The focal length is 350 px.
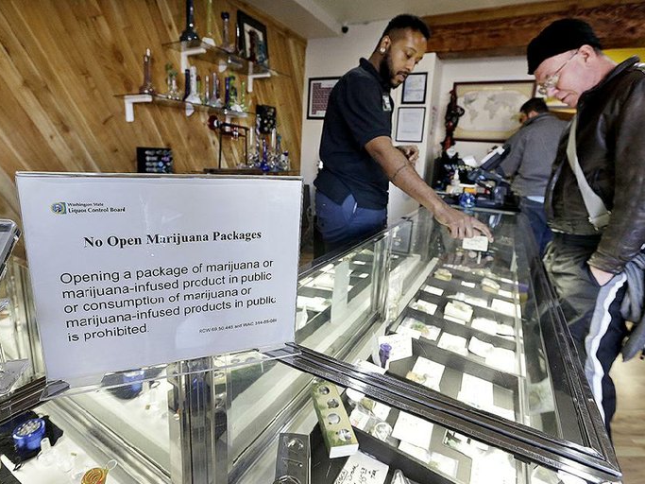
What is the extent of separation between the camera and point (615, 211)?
1091mm

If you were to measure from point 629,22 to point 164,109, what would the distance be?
381cm

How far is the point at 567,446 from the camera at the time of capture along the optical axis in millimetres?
407

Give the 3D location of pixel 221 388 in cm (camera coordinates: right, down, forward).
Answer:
(-15, 21, 51)

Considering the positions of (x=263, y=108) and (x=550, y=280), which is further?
(x=263, y=108)

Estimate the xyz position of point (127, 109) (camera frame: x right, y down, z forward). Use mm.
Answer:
(-1344, -910, 2350)

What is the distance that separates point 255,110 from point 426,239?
243 centimetres

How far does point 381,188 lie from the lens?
1.63 meters

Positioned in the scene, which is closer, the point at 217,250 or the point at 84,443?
the point at 217,250

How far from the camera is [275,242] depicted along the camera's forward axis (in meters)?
0.44

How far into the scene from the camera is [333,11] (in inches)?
139

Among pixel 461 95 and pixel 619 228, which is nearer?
pixel 619 228

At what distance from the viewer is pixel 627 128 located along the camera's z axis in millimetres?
1058

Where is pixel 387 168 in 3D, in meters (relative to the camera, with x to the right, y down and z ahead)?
(0.24, -0.27, 1.32)

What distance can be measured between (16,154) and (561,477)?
2528mm

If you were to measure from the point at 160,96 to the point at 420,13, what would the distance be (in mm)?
2657

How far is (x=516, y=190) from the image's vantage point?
3080 millimetres

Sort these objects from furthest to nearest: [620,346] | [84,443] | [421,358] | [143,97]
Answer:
[143,97]
[620,346]
[421,358]
[84,443]

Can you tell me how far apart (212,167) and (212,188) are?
2976mm

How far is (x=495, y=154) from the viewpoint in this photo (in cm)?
316

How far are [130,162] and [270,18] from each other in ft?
6.94

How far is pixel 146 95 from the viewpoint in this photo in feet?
7.64

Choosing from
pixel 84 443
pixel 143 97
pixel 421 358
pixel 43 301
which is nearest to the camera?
pixel 43 301
